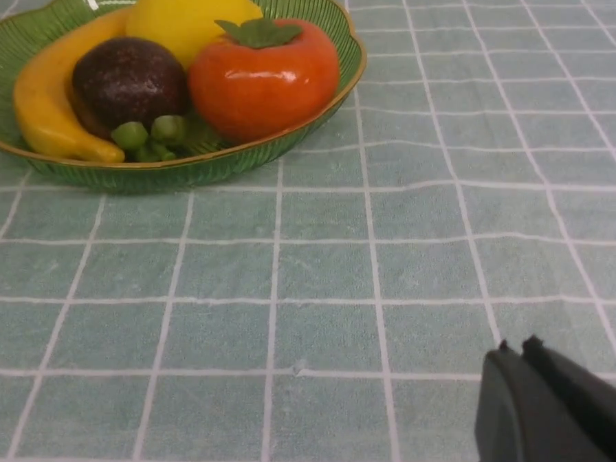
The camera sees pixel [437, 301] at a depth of 11.1 inches.
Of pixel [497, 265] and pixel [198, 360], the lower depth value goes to pixel [198, 360].
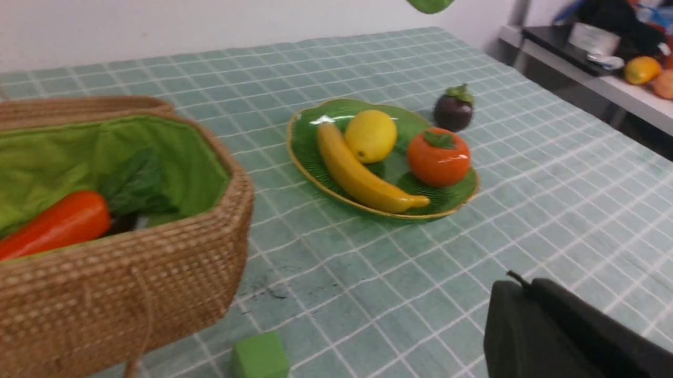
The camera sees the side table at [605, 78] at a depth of 46.9 inches.
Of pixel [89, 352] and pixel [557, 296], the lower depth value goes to pixel [557, 296].
